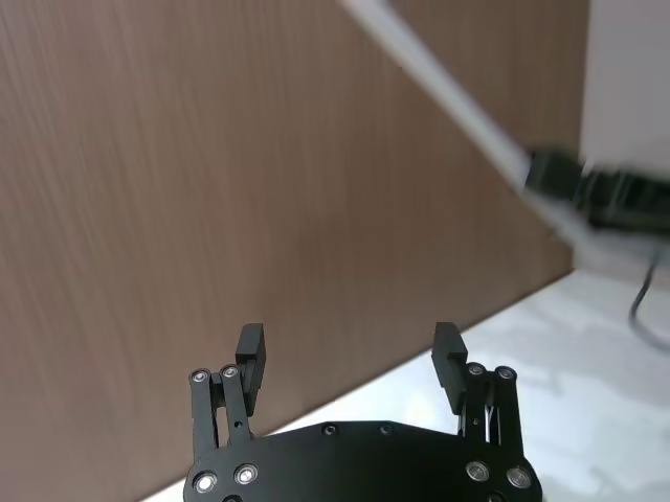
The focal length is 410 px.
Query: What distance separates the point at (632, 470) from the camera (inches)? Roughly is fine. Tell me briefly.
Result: The estimated depth of the point at (632, 470) from the camera is 15 inches.
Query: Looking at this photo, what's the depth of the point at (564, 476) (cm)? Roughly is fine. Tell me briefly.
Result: Relative to the camera, the point at (564, 476) sits at a depth of 37 centimeters.
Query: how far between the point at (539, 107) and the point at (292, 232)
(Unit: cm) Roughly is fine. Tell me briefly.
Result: Going straight from the point at (539, 107) to the point at (292, 232) covers 46 centimeters.
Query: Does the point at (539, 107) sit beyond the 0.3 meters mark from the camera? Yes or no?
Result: yes
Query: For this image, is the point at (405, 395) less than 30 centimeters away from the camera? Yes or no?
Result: no
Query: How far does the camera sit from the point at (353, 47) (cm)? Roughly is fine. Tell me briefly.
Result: The range from the camera to the point at (353, 47) is 43 centimeters.
